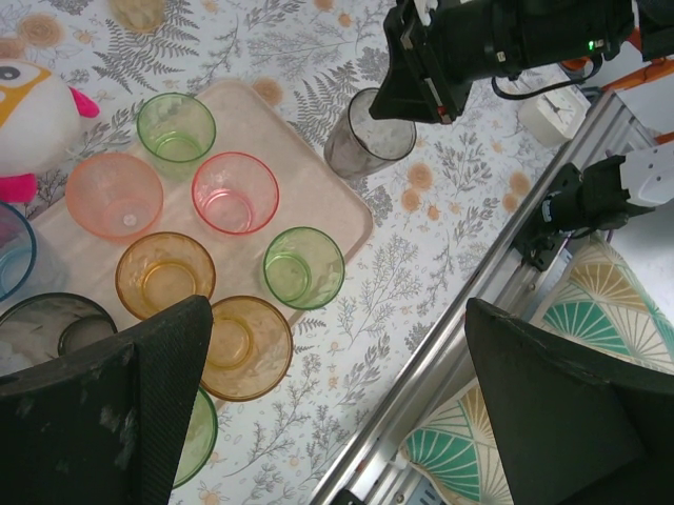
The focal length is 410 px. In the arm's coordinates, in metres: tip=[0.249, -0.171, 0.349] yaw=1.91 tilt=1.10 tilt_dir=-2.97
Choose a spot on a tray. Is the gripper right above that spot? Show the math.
Tray: at (317, 200)
Going straight down, the gripper lands at: (245, 326)
Error right in the image: about 0.085 m
Error up in the image: about 0.160 m
Image right, in the arm's axes = (cos(yaw), sin(yaw)) = (cos(1.91), sin(1.91)) = (-0.333, 0.943)
Image up, in the arm's axes = (-sin(yaw), cos(yaw)) = (-0.943, -0.333)
Move = error right * image right + error up * image up = 0.085 * (-0.333, 0.943) + 0.160 * (-0.943, -0.333) = (-0.179, 0.027) m
Target = tip + move = (0.249, -0.171) + (-0.179, 0.027) = (0.070, -0.144) m
Distance to move = sqrt((-0.179)^2 + 0.027^2) = 0.181 m
Lined up (within 0.02 m)? 0.181 >= 0.02, so no
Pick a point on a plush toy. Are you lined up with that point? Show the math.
Plush toy: at (40, 109)
Going straight down, the gripper lands at: (245, 326)
Error right in the image: about -0.198 m
Error up in the image: about 0.188 m
Image right, in the arm's axes = (cos(yaw), sin(yaw)) = (cos(1.91), sin(1.91)) = (-0.333, 0.943)
Image up, in the arm's axes = (-sin(yaw), cos(yaw)) = (-0.943, -0.333)
Move = error right * image right + error up * image up = -0.198 * (-0.333, 0.943) + 0.188 * (-0.943, -0.333) = (-0.111, -0.249) m
Target = tip + move = (0.249, -0.171) + (-0.111, -0.249) = (0.138, -0.420) m
Distance to move = sqrt((-0.111)^2 + (-0.249)^2) = 0.273 m
Lined up (within 0.02 m)? 0.273 >= 0.02, so no
